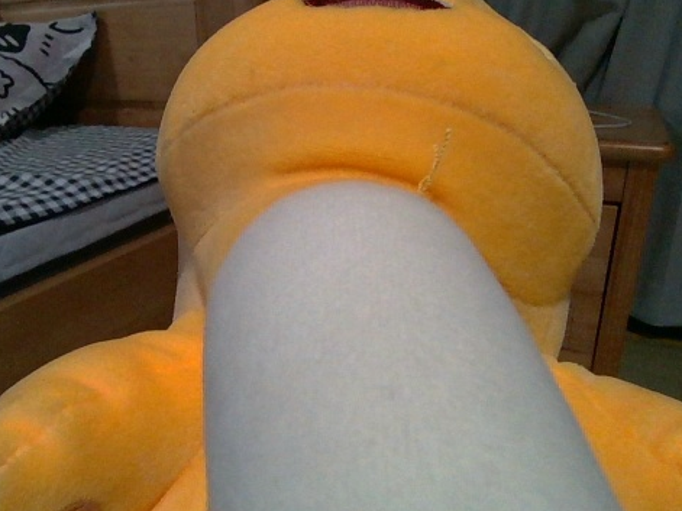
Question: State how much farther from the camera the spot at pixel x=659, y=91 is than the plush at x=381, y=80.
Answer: about 115.2 centimetres

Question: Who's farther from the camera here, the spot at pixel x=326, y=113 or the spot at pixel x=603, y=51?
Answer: the spot at pixel x=603, y=51

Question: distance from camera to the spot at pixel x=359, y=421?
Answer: about 7.5 centimetres

